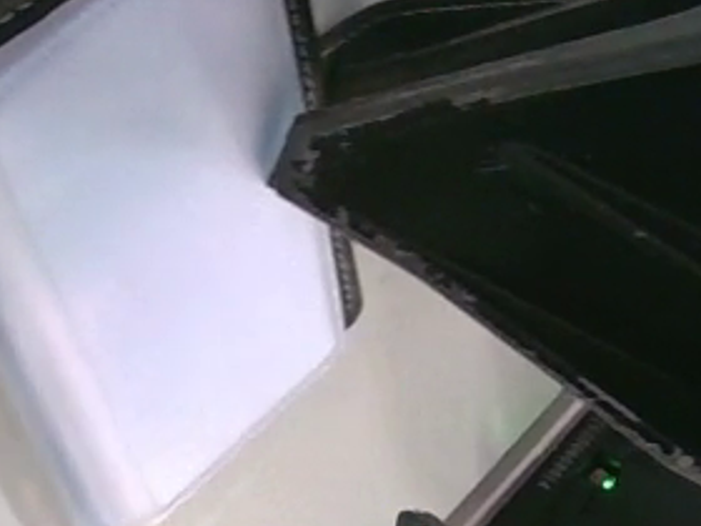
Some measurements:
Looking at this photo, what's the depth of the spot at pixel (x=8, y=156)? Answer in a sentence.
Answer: From the lens, the spot at pixel (x=8, y=156) is about 5.5 in away.
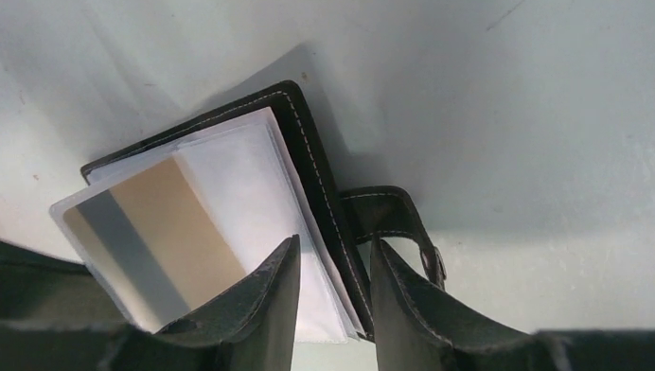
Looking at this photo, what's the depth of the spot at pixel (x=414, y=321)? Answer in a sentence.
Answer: From the lens, the spot at pixel (x=414, y=321) is about 2.9 in away.
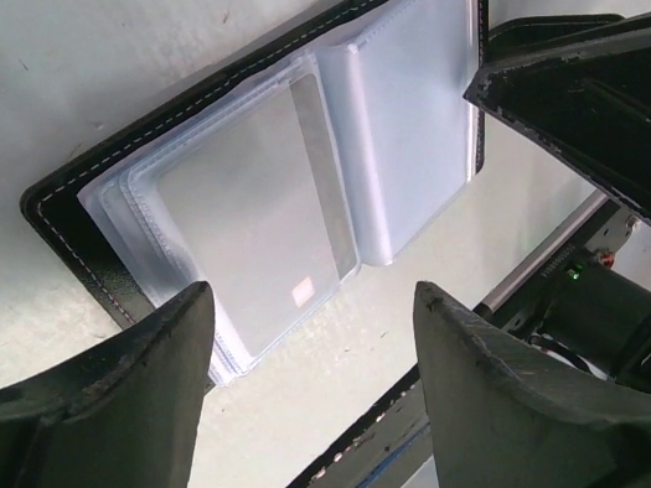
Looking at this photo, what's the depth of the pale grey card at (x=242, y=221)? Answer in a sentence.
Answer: From the lens, the pale grey card at (x=242, y=221) is about 6.0 in away.
